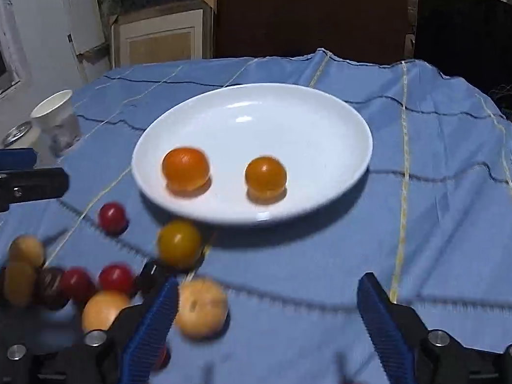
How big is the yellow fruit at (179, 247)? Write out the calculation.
Real span ≈ 3.9 cm
Edge pixels: (176, 219), (183, 270)
Span in the image = √((183 − 176)² + (270 − 219)²) = 51 px
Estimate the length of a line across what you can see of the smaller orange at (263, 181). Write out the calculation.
Real span ≈ 3.6 cm
Edge pixels: (245, 181), (286, 181)
Span in the image = 286 − 245 = 41 px
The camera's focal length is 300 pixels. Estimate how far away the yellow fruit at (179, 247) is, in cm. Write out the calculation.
Distance from the camera = focal length × real span ÷ span in the image = 300 × 3.9 ÷ 51 = 22.9 cm
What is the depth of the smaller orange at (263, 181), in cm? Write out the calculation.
Distance from the camera = focal length × real span ÷ span in the image = 300 × 3.6 ÷ 41 = 26.3 cm
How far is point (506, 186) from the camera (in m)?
0.259
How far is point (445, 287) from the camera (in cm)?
20.1
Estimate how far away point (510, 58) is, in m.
0.781
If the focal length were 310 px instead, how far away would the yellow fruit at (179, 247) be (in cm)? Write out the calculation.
Distance from the camera = focal length × real span ÷ span in the image = 310 × 3.9 ÷ 51 = 23.7 cm
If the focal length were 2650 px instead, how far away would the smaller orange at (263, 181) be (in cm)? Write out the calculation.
Distance from the camera = focal length × real span ÷ span in the image = 2650 × 3.6 ÷ 41 = 232.7 cm
